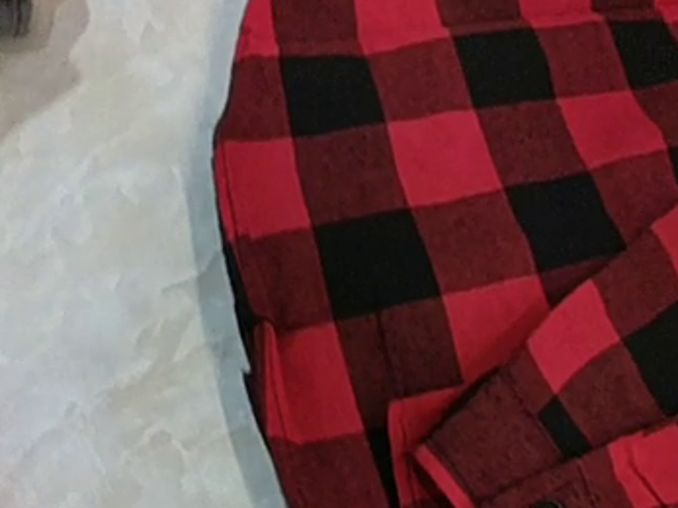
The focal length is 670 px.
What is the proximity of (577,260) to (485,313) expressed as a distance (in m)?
0.044

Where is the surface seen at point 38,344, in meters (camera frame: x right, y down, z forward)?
(-0.117, 0.033, 0.239)

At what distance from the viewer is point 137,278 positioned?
24.9 centimetres

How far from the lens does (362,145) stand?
26.2 centimetres

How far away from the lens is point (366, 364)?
226mm

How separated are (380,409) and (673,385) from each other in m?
0.111

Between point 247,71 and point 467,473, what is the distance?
0.176 m

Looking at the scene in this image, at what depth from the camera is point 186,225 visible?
0.845 ft

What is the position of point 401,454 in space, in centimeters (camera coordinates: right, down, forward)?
(2.0, 6.6, 21.1)

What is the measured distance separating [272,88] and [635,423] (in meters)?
0.191

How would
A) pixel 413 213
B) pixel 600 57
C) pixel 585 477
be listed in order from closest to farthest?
pixel 585 477 < pixel 413 213 < pixel 600 57

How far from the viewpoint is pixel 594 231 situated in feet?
0.819

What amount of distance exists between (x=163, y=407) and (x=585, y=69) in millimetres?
229

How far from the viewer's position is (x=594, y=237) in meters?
0.249

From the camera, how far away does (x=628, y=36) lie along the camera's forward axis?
11.43 inches

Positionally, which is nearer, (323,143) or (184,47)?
(323,143)

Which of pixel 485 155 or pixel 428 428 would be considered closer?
pixel 428 428

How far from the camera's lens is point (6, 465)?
0.723 feet

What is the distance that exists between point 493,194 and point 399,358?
7.7 cm

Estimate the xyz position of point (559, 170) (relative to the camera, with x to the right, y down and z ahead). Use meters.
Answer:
(0.090, -0.035, 0.262)

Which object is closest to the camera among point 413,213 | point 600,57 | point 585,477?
point 585,477

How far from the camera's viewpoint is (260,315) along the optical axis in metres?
0.226

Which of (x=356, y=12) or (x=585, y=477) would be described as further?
(x=356, y=12)
